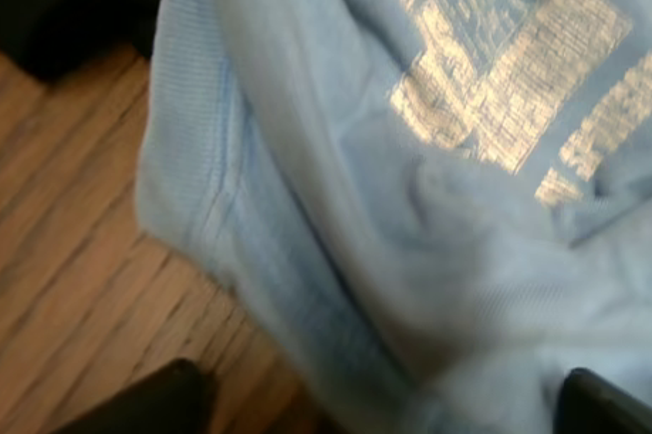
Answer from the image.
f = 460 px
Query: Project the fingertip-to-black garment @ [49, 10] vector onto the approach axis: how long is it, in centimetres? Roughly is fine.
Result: 4 cm
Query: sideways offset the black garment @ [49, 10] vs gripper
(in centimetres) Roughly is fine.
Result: left: 7 cm
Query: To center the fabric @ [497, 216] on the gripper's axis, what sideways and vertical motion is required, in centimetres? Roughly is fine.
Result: right: 3 cm, up: 3 cm
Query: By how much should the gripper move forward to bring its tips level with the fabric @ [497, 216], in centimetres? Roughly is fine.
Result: 2 cm
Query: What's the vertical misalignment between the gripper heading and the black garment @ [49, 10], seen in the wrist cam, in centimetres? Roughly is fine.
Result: up: 7 cm
